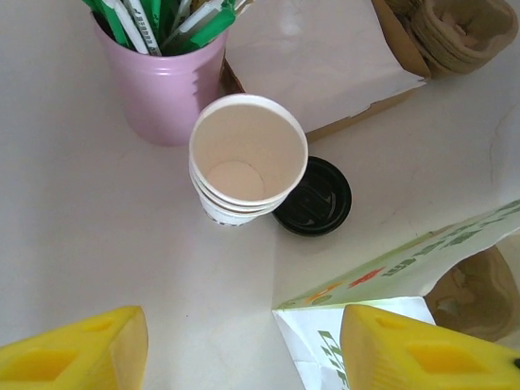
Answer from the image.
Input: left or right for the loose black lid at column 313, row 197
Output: Right
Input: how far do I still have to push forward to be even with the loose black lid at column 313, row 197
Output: 11.7 inches
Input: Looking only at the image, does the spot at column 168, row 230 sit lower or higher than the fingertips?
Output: Higher
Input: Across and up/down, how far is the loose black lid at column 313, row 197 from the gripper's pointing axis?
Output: Right: 3.1 inches / down: 4.7 inches
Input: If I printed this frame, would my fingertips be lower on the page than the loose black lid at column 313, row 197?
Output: Yes
